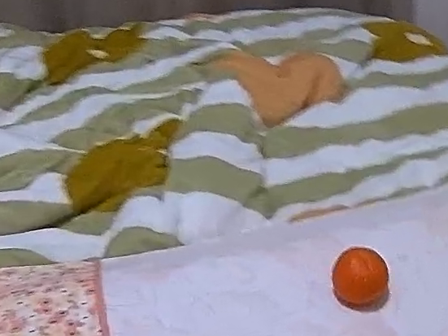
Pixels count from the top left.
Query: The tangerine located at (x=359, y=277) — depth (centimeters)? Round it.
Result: 37 cm
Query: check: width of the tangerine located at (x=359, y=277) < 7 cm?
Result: Yes
